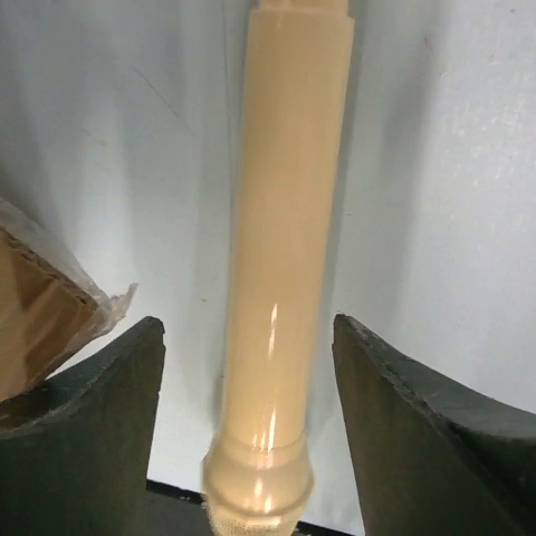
Counting only the direction the gripper points, the microphone is ahead of the jaw tips by two centimetres.
To reach the microphone, the hand has to go right.
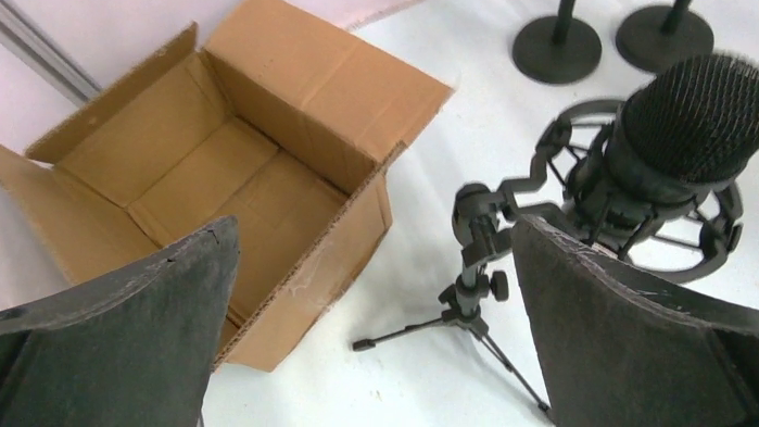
Counting only the direction the gripper points, the black microphone at (688, 127) is ahead of the jaw tips by four centimetres.
To reach the black microphone at (688, 127), the hand has to go right.
